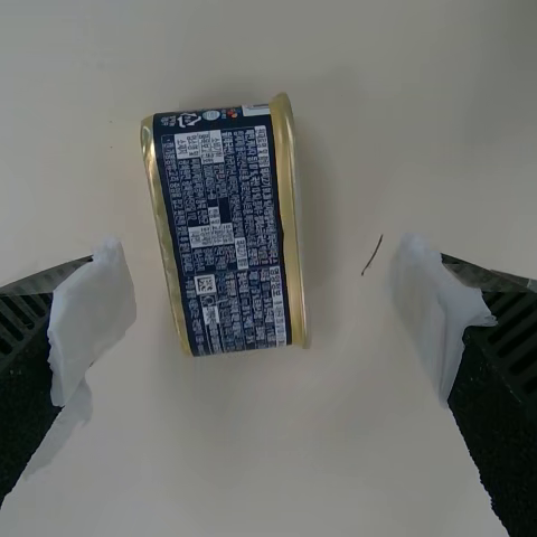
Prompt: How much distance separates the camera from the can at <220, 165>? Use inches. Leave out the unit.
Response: 5.6

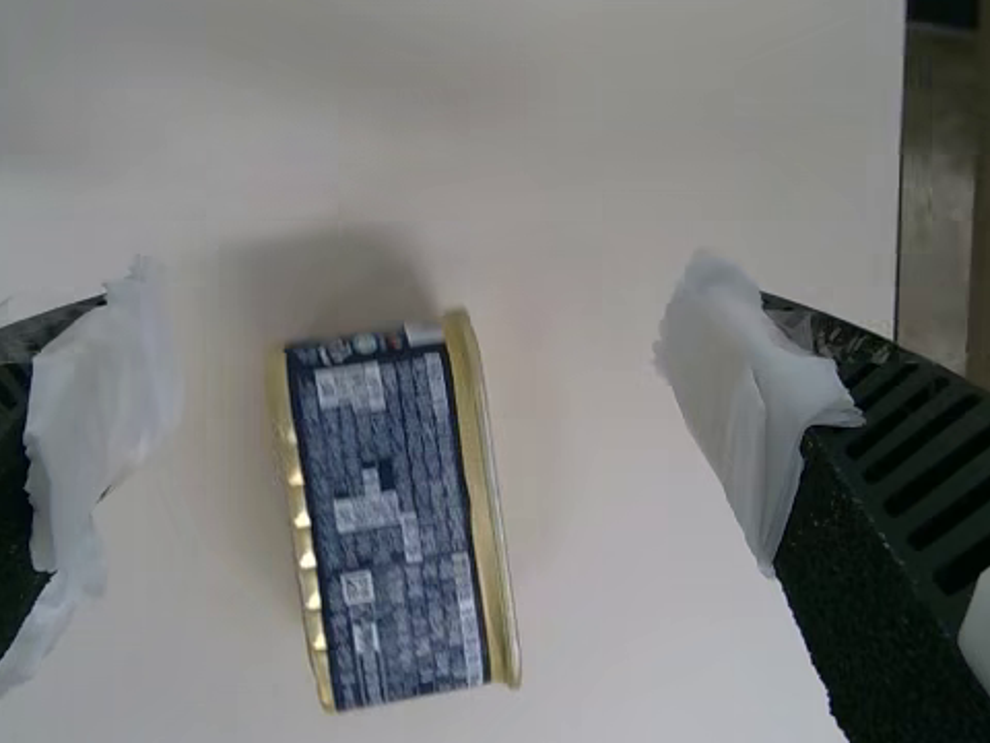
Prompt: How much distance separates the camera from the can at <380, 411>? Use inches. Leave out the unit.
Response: 7.6

